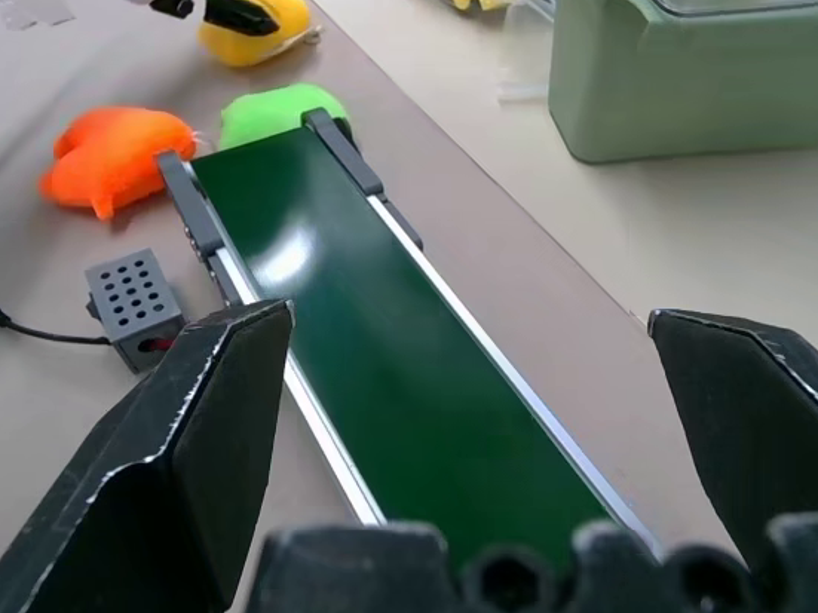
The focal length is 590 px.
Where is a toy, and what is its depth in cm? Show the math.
Pixel: (104, 169)
Opposite edges: (72, 206), (157, 111)
Span in pixels = sqrt((157 - 72)**2 + (206 - 111)**2) = 127 px
True span ~ 8.6 cm
Distance = focal length * true span / span in pixels = 590 * 8.6 / 127 = 40.0 cm
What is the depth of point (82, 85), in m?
0.492
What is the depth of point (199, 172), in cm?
35.0
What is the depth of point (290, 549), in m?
0.048
